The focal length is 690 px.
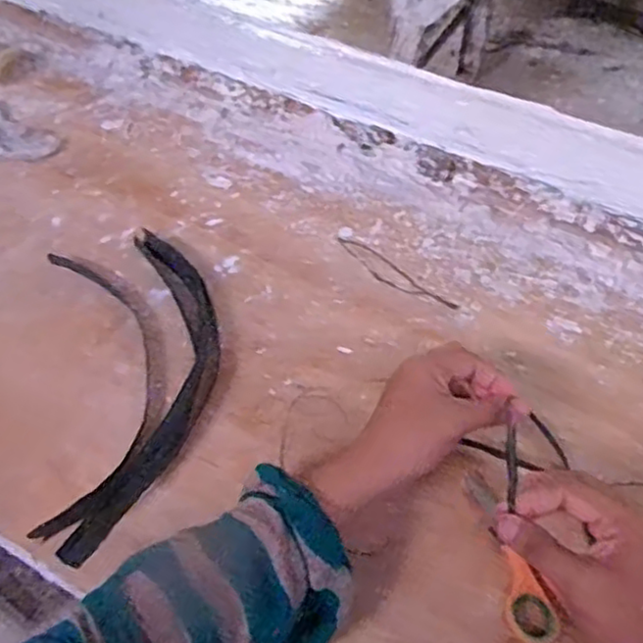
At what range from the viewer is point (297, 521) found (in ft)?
1.345

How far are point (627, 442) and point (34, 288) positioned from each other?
499mm

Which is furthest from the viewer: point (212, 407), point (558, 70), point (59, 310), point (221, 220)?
point (558, 70)

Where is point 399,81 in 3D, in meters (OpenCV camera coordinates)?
(0.079, -0.244, 0.698)

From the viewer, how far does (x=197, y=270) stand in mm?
612

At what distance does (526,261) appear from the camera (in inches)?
24.53

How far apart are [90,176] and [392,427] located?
42.4cm

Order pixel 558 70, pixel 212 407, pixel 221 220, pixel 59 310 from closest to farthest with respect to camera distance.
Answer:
pixel 212 407, pixel 59 310, pixel 221 220, pixel 558 70

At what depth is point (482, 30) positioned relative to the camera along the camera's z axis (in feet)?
6.811

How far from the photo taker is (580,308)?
590 mm

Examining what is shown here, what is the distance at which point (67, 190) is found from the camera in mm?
677

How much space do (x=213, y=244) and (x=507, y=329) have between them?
0.274 metres

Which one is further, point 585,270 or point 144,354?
point 585,270

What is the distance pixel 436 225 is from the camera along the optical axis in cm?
64.7

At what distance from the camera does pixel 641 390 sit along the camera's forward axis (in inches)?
21.34

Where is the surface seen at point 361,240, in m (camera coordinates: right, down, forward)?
(0.037, -0.075, 0.637)

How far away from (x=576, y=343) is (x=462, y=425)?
0.178 m

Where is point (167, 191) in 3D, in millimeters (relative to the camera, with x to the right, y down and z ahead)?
(-151, -127, 671)

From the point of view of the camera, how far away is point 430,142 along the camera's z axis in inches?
26.15

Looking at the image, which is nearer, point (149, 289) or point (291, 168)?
point (149, 289)

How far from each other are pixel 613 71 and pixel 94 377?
2238mm

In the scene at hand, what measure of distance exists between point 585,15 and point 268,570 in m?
2.371
